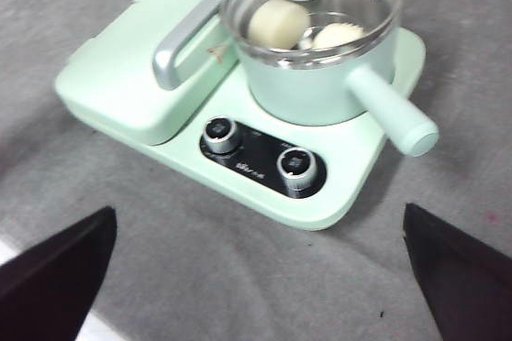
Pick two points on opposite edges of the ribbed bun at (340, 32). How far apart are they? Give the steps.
Real size ≈ 4.5 cm
Edges: (314, 39), (362, 28)
Size in pixels = √((362 - 314)² + (39 - 28)²) = 49 px
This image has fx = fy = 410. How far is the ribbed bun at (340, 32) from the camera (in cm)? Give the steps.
Distance = focal length · real size / size in pixels = 410 · 4.5 / 49 = 37.7 cm
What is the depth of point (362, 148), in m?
0.37
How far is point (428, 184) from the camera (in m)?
0.40
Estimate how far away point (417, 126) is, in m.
0.30
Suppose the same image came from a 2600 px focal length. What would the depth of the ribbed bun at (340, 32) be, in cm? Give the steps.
Distance = focal length · real size / size in pixels = 2600 · 4.5 / 49 = 238.8 cm
